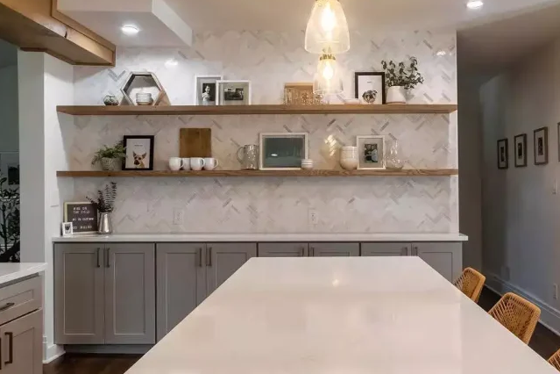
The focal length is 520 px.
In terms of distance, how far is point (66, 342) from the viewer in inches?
160

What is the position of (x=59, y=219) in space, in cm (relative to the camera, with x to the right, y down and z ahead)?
(-173, 25, 421)

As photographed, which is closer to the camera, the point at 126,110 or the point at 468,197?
the point at 126,110

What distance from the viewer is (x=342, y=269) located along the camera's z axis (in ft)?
7.60

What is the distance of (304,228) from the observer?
429 centimetres

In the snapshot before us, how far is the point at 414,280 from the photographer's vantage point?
80.2 inches

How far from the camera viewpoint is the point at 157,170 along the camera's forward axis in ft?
14.2

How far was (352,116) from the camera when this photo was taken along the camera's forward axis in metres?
4.25

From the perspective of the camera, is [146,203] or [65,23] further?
[146,203]

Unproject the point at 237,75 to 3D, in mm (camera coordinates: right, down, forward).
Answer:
(-342, -916, 4338)

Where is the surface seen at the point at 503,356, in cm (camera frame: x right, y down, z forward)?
(49, 37, 112)

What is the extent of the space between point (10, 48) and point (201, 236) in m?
2.83

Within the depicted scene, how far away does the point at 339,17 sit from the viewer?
202cm

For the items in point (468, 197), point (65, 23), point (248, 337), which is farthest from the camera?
point (468, 197)

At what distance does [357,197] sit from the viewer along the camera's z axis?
14.0 ft

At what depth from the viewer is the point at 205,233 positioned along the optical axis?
4305 mm

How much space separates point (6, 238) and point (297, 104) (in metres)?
3.05

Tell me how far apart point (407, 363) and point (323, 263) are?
1.39 metres

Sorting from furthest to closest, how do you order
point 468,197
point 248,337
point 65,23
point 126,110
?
1. point 468,197
2. point 126,110
3. point 65,23
4. point 248,337

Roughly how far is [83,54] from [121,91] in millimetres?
412

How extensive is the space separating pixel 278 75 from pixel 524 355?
348cm

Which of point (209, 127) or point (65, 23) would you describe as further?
point (209, 127)

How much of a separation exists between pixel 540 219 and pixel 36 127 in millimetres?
4328
